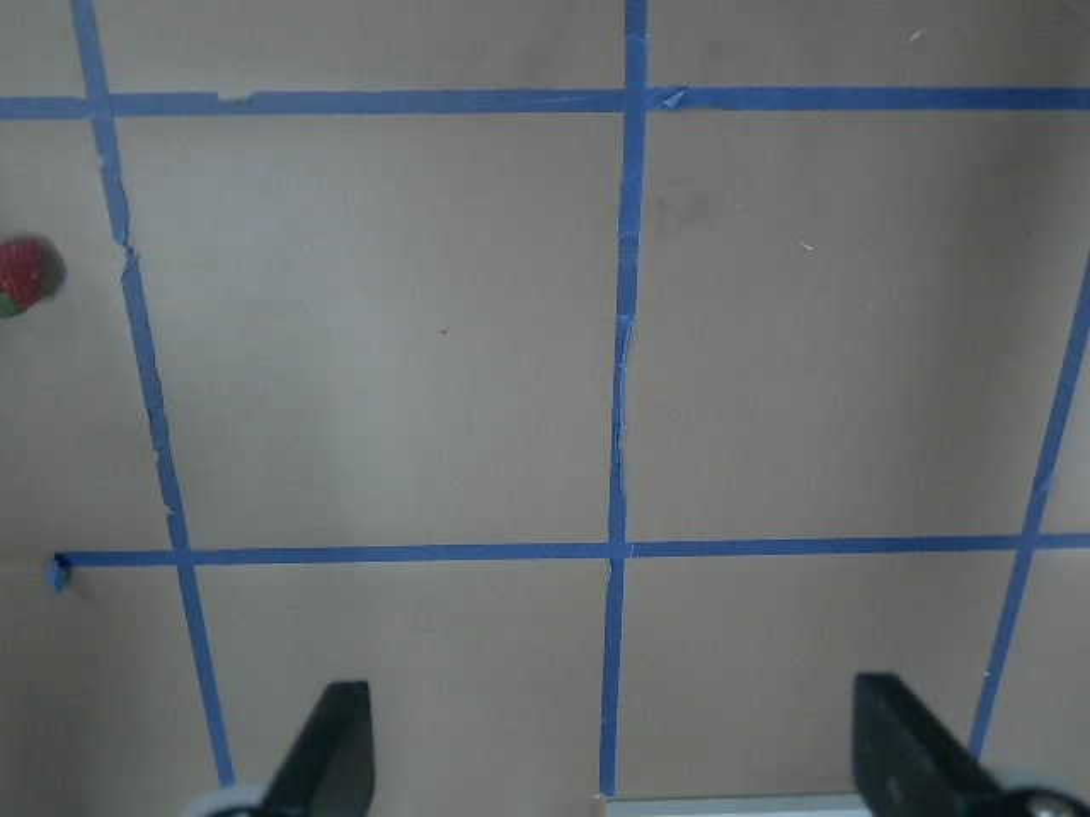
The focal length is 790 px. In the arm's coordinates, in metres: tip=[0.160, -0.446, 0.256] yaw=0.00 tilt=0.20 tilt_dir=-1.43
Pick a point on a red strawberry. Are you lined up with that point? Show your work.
Red strawberry: pixel (21, 256)
Where the gripper would land: (560, 372)
Offset right in the image ~ -0.251 m
Offset up in the image ~ 0.068 m
Image right, in the arm's axes = (cos(yaw), sin(yaw)) = (cos(0.00), sin(0.00)) = (1.000, 0.000)
Image up, in the arm's axes = (-sin(yaw), cos(yaw)) = (0.000, 1.000)
Move = offset right * image right + offset up * image up = -0.251 * (1.000, 0.000) + 0.068 * (0.000, 1.000) = (-0.251, 0.068) m
Goal = tip + move = (0.160, -0.446) + (-0.251, 0.068) = (-0.091, -0.378) m
Distance to move = sqrt((-0.251)**2 + 0.068**2) = 0.260 m
Lined up (within 0.02 m)? 0.260 >= 0.02, so no
